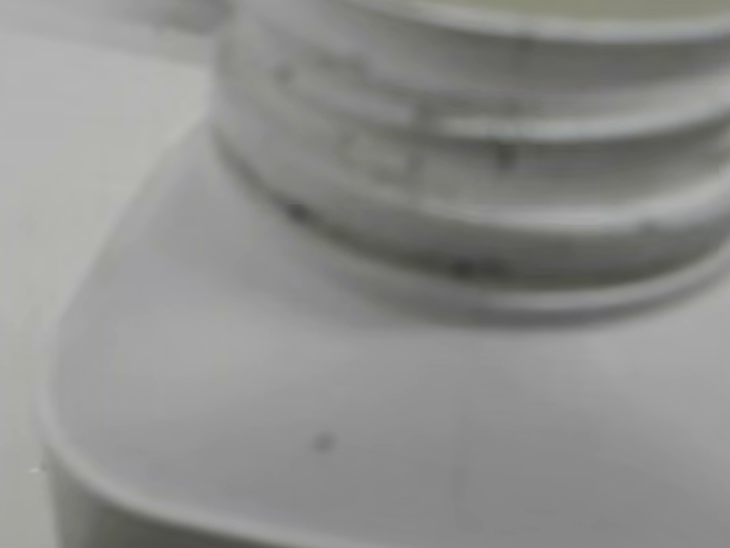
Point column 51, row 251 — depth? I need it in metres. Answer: 0.206
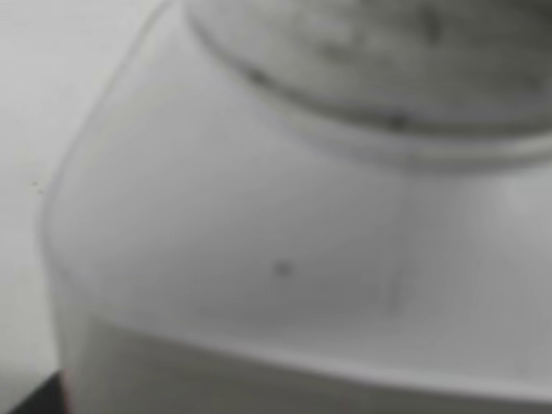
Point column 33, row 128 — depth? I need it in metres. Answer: 0.202
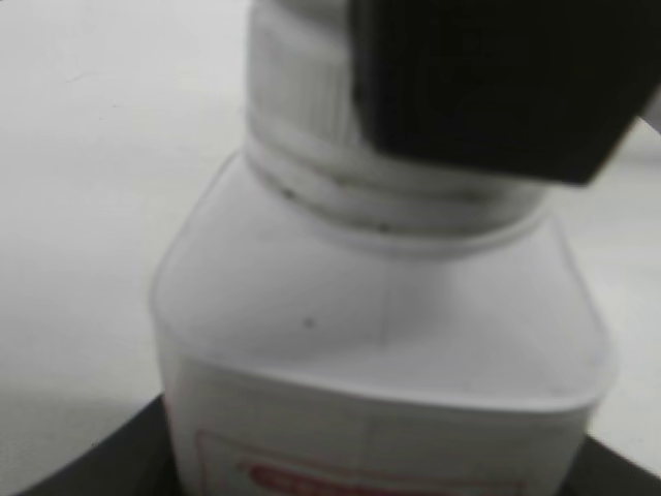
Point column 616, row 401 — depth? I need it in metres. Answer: 0.168
